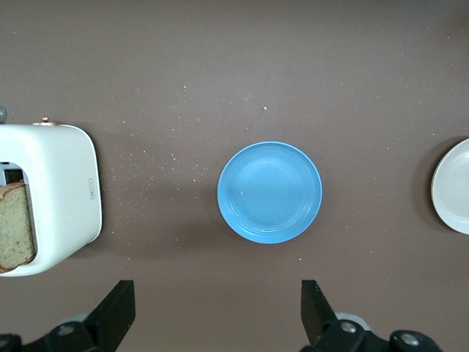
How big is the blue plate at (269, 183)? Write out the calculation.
Real size ≈ 19.7 cm
Edge pixels: (218, 192), (321, 192)
Size in pixels = 321 - 218 = 103 px
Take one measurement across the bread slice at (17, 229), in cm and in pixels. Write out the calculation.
Real size ≈ 11.3 cm
Edge pixels: (17, 182), (17, 266)
Size in pixels = 266 - 182 = 84 px
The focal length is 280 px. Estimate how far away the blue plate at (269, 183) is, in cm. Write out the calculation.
Distance from the camera = focal length × real size / size in pixels = 280 × 19.7 / 103 = 53.6 cm
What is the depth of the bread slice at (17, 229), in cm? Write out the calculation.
Distance from the camera = focal length × real size / size in pixels = 280 × 11.3 / 84 = 37.7 cm
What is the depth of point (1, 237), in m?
0.351
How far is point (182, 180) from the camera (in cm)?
55.8
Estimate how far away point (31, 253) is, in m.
0.406
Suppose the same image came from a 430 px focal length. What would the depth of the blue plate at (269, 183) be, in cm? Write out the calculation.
Distance from the camera = focal length × real size / size in pixels = 430 × 19.7 / 103 = 82.2 cm
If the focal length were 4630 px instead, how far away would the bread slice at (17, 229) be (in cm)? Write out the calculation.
Distance from the camera = focal length × real size / size in pixels = 4630 × 11.3 / 84 = 622.8 cm
